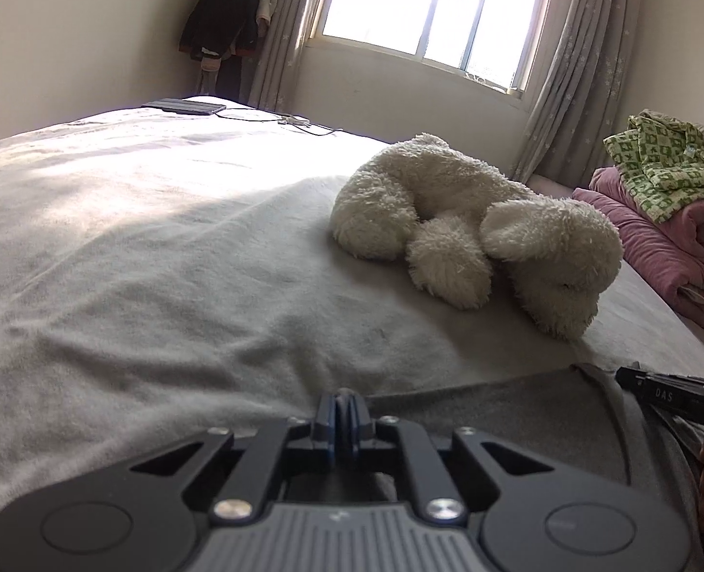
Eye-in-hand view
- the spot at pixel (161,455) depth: 7cm
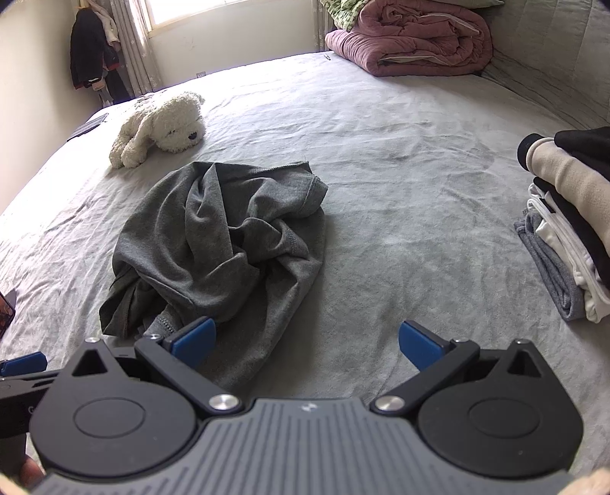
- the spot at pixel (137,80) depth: 179cm
